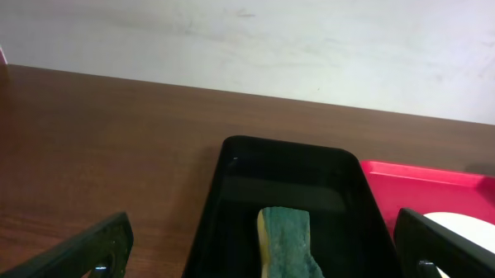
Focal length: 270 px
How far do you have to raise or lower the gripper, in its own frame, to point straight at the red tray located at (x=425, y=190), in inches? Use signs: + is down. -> 7.2
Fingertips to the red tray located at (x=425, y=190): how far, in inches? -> 15.4
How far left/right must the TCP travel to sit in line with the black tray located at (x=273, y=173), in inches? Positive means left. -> -0.4
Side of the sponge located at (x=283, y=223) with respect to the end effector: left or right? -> right
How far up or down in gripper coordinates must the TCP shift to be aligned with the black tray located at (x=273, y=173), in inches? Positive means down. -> 6.0
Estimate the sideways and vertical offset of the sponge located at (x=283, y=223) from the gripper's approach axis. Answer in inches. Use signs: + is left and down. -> [-0.8, 5.2]
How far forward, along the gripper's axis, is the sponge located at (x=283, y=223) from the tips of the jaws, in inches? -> 5.2
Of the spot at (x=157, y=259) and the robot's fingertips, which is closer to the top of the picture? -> the robot's fingertips
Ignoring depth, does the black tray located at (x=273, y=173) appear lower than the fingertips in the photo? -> no
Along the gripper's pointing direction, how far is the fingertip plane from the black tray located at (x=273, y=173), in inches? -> 9.6
